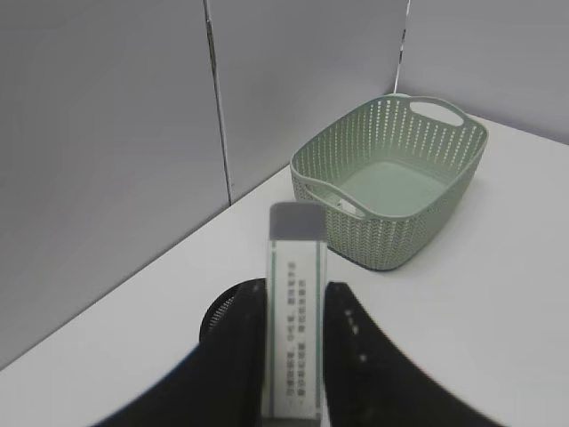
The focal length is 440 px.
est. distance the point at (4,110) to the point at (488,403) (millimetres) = 406
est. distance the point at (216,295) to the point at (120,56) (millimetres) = 230
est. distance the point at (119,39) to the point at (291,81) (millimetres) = 228
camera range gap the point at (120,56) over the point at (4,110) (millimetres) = 48
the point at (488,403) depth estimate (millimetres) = 340
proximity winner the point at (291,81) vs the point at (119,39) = point at (119,39)
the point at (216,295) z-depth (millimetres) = 426
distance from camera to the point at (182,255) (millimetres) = 467
